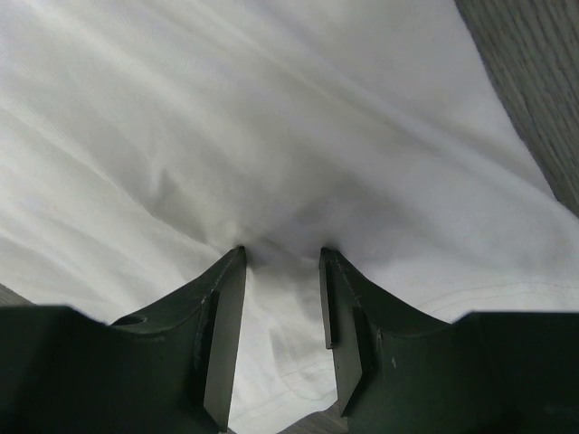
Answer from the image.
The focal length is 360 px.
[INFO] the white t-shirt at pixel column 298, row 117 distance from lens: 11.8 cm.
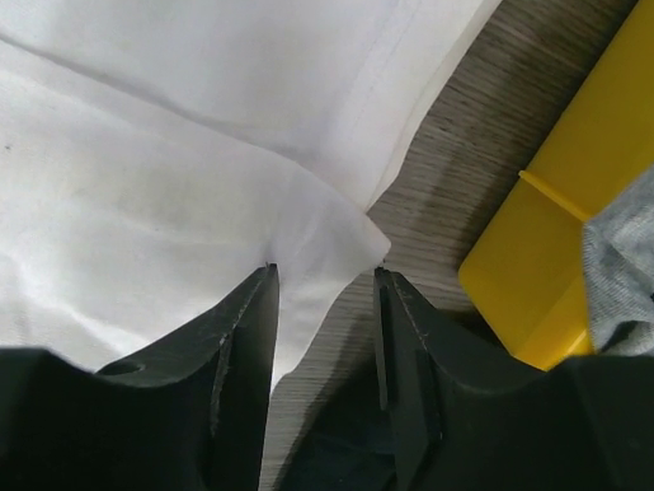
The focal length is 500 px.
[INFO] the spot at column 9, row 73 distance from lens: 10.8 cm.
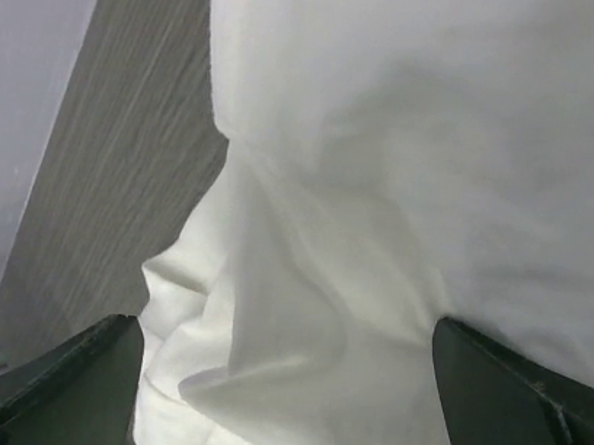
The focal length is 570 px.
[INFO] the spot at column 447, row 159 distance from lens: 12.5 cm.
